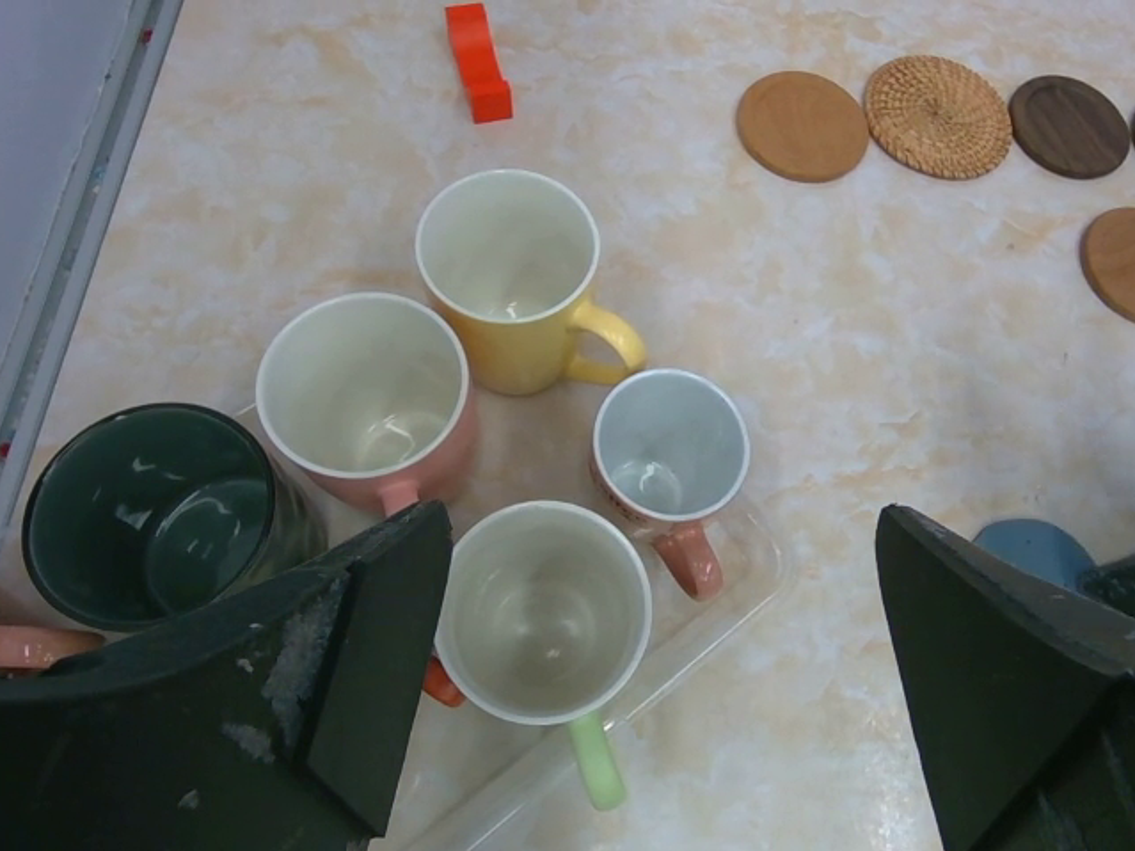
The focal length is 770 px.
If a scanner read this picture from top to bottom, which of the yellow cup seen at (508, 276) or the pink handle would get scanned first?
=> the yellow cup
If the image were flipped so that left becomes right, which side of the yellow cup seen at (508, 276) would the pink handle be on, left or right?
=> left
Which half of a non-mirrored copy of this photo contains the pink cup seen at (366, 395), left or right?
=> left
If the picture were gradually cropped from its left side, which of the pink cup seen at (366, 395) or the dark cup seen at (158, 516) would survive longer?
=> the pink cup
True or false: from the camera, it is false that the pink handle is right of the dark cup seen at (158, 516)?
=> false
